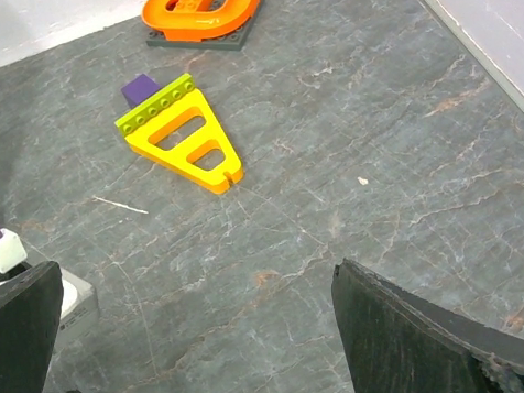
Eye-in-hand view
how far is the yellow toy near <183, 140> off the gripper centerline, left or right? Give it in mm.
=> Left 17 mm
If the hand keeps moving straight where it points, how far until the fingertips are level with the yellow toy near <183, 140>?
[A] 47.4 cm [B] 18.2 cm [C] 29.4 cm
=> [C] 29.4 cm
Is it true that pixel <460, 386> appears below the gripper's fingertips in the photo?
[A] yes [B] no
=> [A] yes
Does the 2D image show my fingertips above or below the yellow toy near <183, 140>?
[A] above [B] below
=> [B] below
